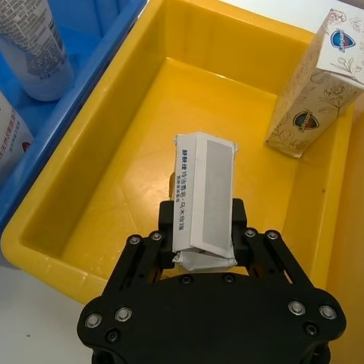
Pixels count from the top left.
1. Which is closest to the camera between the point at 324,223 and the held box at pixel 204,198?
The held box at pixel 204,198 is nearer.
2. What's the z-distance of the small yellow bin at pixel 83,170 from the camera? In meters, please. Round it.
It's roughly 0.21 meters from the lens.
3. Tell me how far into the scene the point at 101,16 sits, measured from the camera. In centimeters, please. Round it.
About 27 centimeters.
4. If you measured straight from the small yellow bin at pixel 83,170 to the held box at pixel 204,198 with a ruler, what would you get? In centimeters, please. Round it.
Roughly 10 centimeters.
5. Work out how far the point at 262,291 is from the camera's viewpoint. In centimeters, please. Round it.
Roughly 11 centimeters.
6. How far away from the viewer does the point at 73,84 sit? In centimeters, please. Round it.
The point at 73,84 sits about 20 centimeters away.
